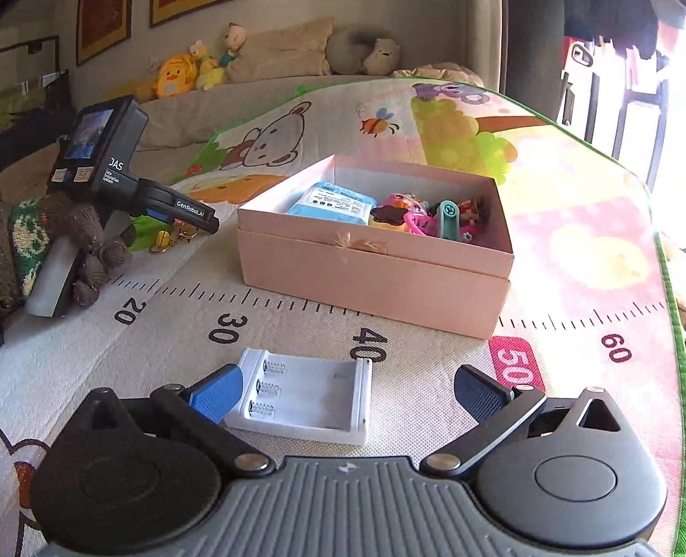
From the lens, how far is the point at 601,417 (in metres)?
0.064

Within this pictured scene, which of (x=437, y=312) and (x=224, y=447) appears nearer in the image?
(x=224, y=447)

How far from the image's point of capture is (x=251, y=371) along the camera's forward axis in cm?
16.9

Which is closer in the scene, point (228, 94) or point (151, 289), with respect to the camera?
point (151, 289)

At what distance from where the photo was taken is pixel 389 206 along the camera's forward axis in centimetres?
29.5

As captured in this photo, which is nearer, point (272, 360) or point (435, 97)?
point (272, 360)

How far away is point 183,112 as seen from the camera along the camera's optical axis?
4.310 feet

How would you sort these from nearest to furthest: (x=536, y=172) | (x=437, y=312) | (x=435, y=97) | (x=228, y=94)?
(x=437, y=312) < (x=536, y=172) < (x=435, y=97) < (x=228, y=94)

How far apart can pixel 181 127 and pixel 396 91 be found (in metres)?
1.241

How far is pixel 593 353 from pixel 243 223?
287mm

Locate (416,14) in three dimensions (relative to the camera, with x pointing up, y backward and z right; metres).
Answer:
(1.165, -1.045, 0.316)

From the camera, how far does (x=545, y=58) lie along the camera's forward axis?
0.766m

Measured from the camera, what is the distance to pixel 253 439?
151mm

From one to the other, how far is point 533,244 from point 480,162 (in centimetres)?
19.7

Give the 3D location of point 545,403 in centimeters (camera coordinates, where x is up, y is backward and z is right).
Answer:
(-3.6, -7.6, 5.8)

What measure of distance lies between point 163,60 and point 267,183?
1.692 m

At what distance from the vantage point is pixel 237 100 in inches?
48.42

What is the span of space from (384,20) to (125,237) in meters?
1.440

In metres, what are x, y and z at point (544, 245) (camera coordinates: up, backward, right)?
(0.039, -0.316, 0.227)

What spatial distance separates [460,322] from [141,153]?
172.4 centimetres

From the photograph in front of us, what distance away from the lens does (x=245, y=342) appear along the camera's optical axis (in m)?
0.213

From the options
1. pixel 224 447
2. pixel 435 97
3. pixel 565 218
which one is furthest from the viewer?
pixel 435 97

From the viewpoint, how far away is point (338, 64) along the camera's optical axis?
1137mm
